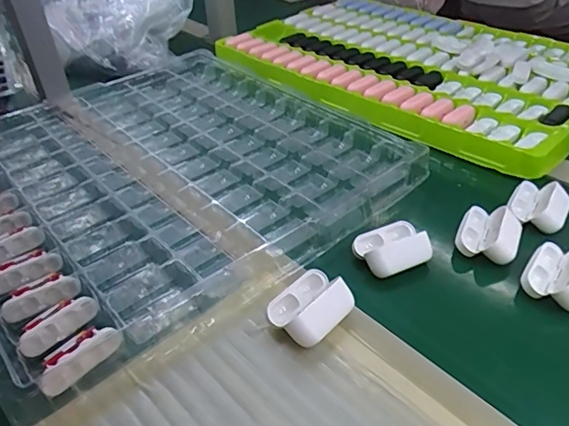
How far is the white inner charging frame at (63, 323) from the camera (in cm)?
38.7
